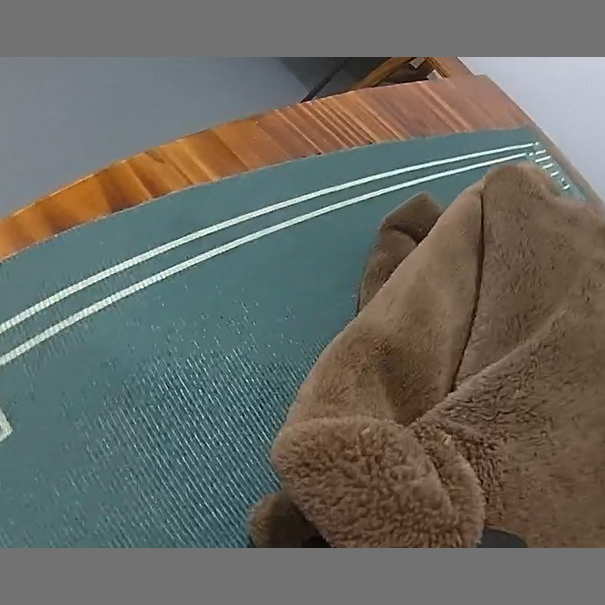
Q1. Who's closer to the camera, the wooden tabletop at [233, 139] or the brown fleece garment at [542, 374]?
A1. brown fleece garment

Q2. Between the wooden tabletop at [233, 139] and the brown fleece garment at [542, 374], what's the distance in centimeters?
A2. 21.6

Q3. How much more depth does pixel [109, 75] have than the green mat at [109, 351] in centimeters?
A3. 118.7

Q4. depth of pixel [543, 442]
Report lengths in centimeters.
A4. 11.9

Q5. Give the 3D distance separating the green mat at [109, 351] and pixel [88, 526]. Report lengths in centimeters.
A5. 6.3

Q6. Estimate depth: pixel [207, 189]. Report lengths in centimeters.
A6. 23.3

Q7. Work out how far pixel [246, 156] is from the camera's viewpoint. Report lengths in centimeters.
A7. 26.5

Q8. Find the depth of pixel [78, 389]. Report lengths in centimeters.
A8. 15.5

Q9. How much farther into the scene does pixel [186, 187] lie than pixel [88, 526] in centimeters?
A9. 10.0

